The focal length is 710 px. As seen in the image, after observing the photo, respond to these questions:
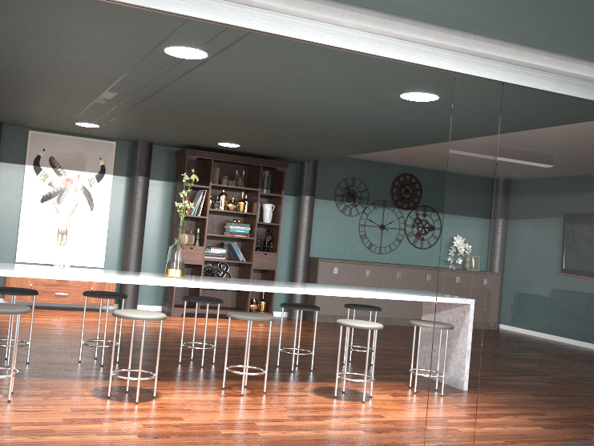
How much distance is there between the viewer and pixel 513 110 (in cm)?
351

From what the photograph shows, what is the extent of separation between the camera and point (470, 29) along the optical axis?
3193 mm

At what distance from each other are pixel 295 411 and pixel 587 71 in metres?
2.49

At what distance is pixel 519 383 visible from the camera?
3.55m

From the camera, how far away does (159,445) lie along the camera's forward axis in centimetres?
336

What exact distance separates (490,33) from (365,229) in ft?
22.1

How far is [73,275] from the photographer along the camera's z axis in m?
4.26

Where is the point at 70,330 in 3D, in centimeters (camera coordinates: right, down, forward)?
(-212, 100, 655)

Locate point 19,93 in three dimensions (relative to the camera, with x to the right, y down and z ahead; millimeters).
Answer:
(-2306, -1076, 5790)

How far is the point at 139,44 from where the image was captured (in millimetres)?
3903

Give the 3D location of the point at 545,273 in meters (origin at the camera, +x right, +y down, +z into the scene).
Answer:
(1.24, 0.25, 3.61)

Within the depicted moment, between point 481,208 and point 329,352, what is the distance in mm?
3592

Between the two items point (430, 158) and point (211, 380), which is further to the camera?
point (430, 158)

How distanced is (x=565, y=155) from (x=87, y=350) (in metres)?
3.84

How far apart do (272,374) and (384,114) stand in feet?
7.02

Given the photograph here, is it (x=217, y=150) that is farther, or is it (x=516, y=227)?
(x=217, y=150)

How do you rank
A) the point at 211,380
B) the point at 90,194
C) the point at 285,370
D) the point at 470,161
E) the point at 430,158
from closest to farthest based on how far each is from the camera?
the point at 470,161 < the point at 211,380 < the point at 285,370 < the point at 90,194 < the point at 430,158

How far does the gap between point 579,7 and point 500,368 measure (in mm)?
1691

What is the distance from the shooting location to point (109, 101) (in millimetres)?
5820

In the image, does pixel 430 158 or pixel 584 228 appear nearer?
pixel 584 228

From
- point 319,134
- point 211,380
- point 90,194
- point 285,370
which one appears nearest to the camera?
point 211,380

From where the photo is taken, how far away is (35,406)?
3818 mm

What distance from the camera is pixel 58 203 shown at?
8.15m
